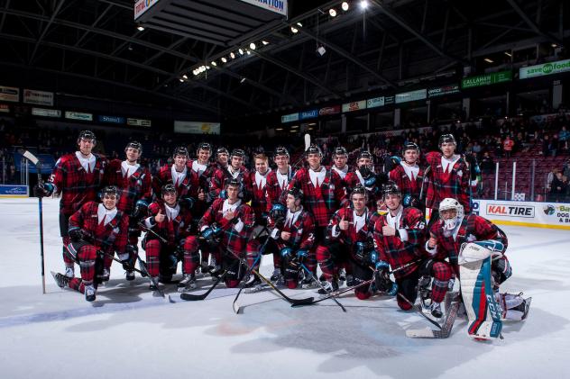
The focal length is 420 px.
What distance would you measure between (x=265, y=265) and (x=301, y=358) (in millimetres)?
3104

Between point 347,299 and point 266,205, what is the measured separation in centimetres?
153

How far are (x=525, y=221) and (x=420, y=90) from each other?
36.5 ft

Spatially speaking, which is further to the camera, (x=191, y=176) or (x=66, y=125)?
(x=66, y=125)

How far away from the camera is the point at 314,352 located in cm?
252

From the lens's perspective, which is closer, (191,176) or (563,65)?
(191,176)

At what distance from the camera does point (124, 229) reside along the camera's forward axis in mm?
4074

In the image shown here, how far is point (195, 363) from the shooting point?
2.32 m

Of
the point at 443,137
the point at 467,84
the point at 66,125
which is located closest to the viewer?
the point at 443,137

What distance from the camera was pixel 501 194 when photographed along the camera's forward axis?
1091 cm

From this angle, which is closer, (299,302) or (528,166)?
(299,302)

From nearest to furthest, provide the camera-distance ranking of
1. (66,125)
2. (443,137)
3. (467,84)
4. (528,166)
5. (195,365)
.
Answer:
(195,365)
(443,137)
(528,166)
(467,84)
(66,125)

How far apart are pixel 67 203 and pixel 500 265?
3.89 meters

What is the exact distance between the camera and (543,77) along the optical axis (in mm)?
16031

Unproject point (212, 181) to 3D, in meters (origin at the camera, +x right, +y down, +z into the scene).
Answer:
(-0.87, -0.10, 4.98)

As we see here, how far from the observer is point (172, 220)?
434 cm

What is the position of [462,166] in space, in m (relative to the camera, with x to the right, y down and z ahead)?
(1.84, -0.23, 4.30)

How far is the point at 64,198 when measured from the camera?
162 inches

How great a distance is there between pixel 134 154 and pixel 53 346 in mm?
2383

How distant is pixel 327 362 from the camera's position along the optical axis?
2.38 m

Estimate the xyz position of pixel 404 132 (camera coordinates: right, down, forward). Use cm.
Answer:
(592, -281, 2058)

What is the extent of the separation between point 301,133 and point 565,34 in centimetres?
1540

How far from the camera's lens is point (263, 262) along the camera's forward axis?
5.71 meters
